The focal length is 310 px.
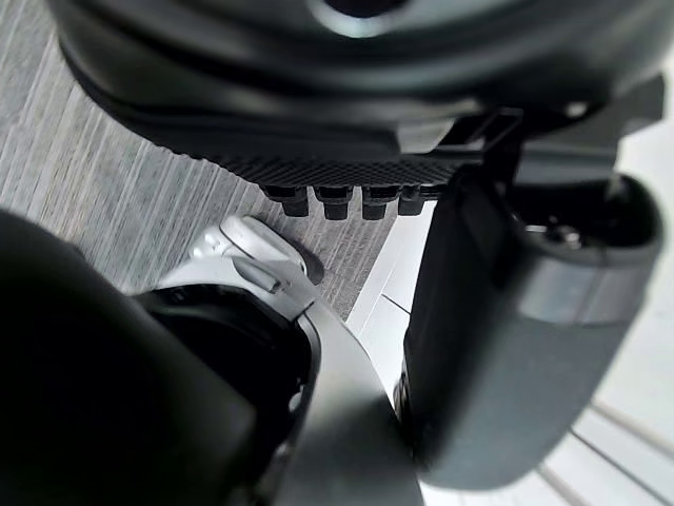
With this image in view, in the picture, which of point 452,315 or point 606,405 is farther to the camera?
point 606,405

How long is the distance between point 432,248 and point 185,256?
62.6 centimetres

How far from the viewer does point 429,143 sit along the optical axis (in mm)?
61

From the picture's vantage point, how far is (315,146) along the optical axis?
60 millimetres

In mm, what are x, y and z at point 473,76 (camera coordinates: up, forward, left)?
(27, 45, -17)

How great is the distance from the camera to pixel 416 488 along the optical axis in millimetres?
71

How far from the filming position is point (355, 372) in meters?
0.086

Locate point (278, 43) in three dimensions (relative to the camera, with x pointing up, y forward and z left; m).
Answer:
(0.030, 0.042, 0.010)

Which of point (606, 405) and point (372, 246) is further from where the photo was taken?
point (372, 246)

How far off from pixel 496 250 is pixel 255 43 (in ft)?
0.142

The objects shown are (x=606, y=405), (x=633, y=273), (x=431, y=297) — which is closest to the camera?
(x=633, y=273)

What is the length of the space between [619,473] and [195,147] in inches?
12.17

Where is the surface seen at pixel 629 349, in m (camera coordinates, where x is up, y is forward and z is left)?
(-0.062, 0.237, -0.210)

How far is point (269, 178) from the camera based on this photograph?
0.279 feet

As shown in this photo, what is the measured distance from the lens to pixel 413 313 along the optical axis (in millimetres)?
73

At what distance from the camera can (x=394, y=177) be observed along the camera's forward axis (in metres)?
0.078

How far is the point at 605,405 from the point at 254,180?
294 millimetres

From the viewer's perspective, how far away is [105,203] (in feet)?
1.774

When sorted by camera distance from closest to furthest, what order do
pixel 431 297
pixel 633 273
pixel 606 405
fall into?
1. pixel 633 273
2. pixel 431 297
3. pixel 606 405

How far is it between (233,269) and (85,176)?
58.7 centimetres

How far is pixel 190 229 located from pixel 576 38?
64.0 centimetres

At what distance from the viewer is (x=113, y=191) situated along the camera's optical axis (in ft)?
1.770

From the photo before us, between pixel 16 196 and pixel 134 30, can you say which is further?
pixel 16 196
